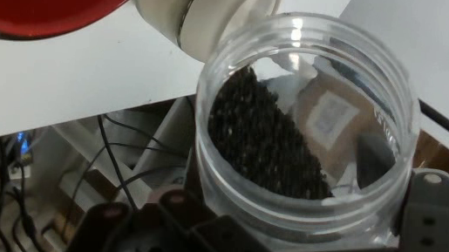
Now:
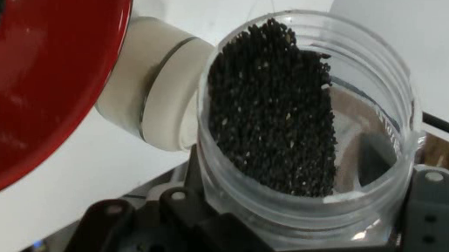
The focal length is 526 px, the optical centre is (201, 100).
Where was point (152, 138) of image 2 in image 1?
[189, 43]
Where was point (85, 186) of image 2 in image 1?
[101, 85]
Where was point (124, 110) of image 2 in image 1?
[166, 9]
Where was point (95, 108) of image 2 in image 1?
[132, 4]
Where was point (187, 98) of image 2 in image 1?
[234, 7]
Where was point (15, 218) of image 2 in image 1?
[32, 95]
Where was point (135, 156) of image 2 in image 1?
[153, 71]
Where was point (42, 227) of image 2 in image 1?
[54, 113]
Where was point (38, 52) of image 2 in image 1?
out of view
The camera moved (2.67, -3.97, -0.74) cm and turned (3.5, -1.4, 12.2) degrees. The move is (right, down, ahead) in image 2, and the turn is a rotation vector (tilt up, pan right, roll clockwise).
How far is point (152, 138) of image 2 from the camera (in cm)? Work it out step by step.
Same point in image 1: (189, 43)
Lens distortion: small
Corrected for the turn = (189, 43) rotated by (-3.5, 1.4, -12.2) degrees = (193, 78)
Shift in y = 78 - 138 = -60 px
Pixels from centre = 78 - 100 = -22 px
Depth = (focal length * move down - pixels from centre * move ahead) / shift = (526 * (-3.97) - (-22) * (-0.74)) / (-60) = (-2088.22 - 16.28) / (-60) = -2104.5 / (-60) = 35.1 cm
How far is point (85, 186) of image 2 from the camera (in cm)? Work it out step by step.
Same point in image 1: (101, 85)
Lens distortion: small
Corrected for the turn = (101, 85) rotated by (-3.5, 1.4, -12.2) degrees = (117, 137)
Shift in y = 137 - 186 = -49 px
Pixels from centre = 137 - 100 = 37 px
Depth = (focal length * move down - pixels from centre * move ahead) / shift = (526 * (-3.97) - 37 * (-0.74)) / (-49) = (-2088.22 - (-27.38)) / (-49) = -2060.84 / (-49) = 42.1 cm
